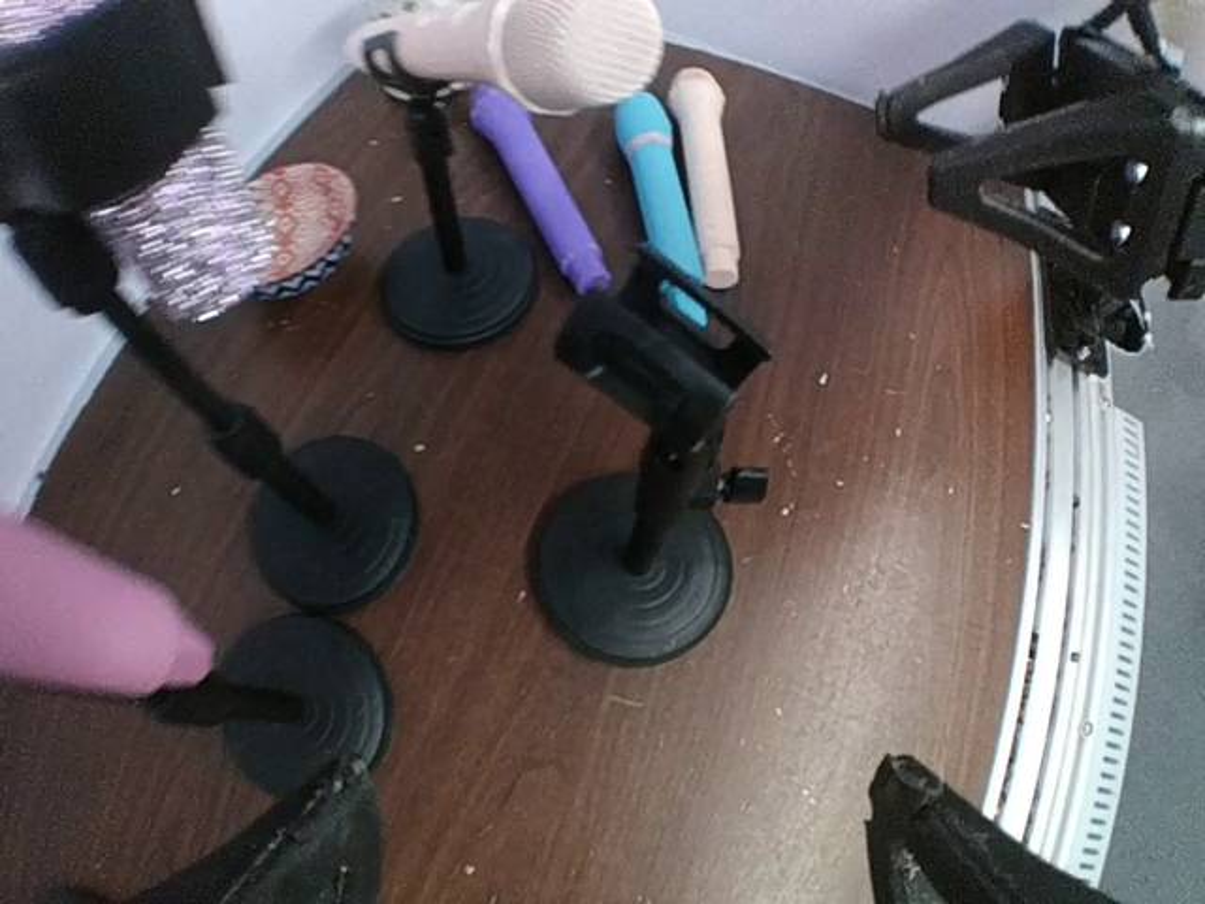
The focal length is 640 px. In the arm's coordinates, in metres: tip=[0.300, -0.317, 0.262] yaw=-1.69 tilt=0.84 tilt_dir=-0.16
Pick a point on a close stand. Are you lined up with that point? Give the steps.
Close stand: at (667, 601)
Going straight down, the gripper lands at: (603, 753)
Gap right in the image ≈ 0.033 m
Gap up in the image ≈ 0.084 m
Image right, in the arm's axes = (cos(yaw), sin(yaw)) = (cos(-1.69), sin(-1.69)) = (-0.119, -0.993)
Image up, in the arm's axes = (-sin(yaw), cos(yaw)) = (0.993, -0.119)
Move = gap right × image right + gap up × image up = 0.033 × (-0.119, -0.993) + 0.084 × (0.993, -0.119) = (0.079, -0.043) m
Target = tip + move = (0.300, -0.317) + (0.079, -0.043) = (0.379, -0.360) m
Length of the move = √(0.079² + (-0.043)²) = 0.090 m
Lined up (within 0.02 m)? 0.090 ≥ 0.02, so no
